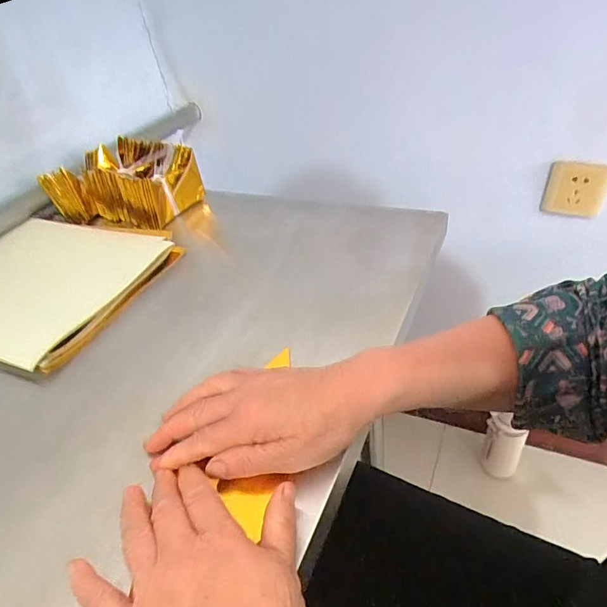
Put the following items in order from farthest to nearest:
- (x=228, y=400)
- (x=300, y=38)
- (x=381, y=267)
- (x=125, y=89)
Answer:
1. (x=125, y=89)
2. (x=300, y=38)
3. (x=381, y=267)
4. (x=228, y=400)

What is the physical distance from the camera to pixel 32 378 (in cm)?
43.0

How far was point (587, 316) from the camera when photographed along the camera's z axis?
1.055 ft

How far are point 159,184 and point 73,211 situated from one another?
0.145 metres

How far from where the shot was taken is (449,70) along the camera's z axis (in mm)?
548

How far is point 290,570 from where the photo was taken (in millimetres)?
238

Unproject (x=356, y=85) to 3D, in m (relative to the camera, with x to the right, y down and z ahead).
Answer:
(0.076, -0.312, 0.655)

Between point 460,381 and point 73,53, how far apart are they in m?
0.878

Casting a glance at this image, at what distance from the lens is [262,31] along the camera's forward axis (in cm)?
64.6

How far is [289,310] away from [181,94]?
62.8 cm

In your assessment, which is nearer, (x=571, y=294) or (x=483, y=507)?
(x=571, y=294)

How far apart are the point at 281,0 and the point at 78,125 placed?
56.2 centimetres

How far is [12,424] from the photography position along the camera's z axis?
389 millimetres

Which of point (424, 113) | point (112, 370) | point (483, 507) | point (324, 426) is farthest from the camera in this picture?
point (483, 507)

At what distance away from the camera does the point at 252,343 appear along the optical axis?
427mm

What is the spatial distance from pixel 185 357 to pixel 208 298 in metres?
0.087

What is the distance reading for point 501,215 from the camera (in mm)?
776

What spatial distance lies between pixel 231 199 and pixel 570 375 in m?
0.495

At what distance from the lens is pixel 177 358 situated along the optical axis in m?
0.419

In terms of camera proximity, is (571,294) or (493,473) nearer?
(571,294)

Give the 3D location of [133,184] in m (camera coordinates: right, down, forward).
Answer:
(-0.209, -0.145, 0.565)

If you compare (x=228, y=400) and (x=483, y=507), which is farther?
(x=483, y=507)

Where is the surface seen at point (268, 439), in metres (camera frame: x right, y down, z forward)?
(-0.023, 0.091, 0.296)
